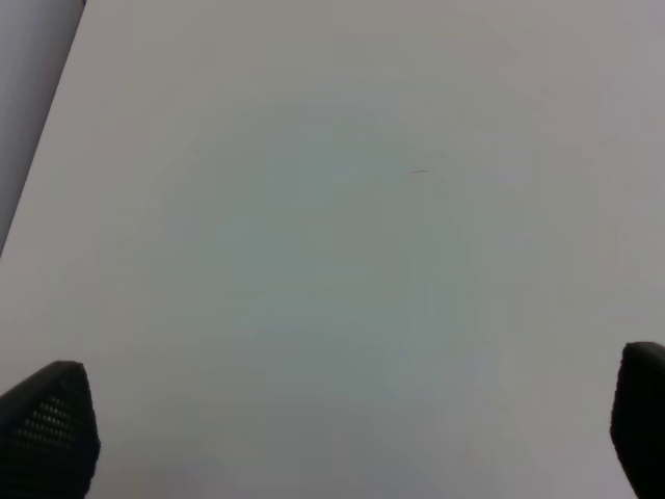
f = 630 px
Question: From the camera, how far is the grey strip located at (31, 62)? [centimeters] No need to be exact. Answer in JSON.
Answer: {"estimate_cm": 53}

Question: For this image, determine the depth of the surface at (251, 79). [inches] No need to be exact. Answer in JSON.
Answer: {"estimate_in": 20}

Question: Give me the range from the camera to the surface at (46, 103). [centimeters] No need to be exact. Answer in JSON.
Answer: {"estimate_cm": 55}

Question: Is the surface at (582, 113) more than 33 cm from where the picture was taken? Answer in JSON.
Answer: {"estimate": true}

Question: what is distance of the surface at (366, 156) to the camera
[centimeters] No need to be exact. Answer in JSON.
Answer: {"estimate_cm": 46}

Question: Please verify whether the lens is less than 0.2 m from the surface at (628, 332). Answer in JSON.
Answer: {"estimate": false}

